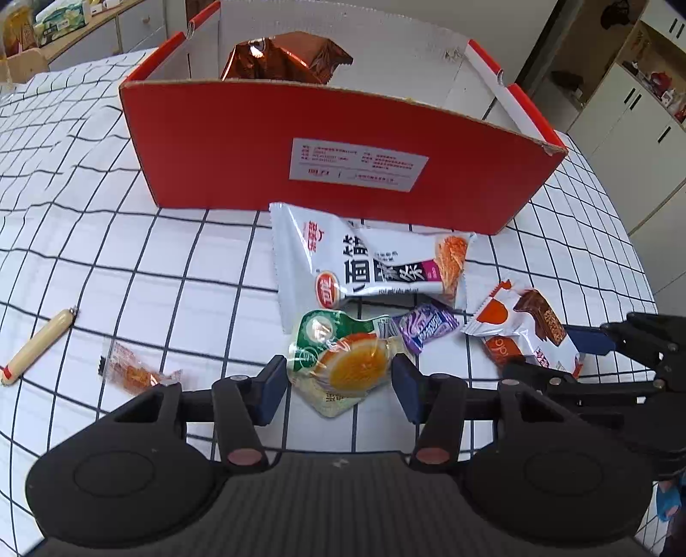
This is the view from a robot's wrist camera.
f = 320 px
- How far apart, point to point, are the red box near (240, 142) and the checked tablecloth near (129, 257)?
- 112 mm
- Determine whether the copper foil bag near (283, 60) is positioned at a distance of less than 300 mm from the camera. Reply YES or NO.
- YES
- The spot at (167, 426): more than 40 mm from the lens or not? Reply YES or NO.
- YES
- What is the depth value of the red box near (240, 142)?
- 160 mm
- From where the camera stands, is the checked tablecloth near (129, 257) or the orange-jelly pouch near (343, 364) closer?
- the orange-jelly pouch
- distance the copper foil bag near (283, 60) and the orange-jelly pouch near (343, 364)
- 184 mm
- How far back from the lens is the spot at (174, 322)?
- 175 mm
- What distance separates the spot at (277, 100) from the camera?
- 136 mm
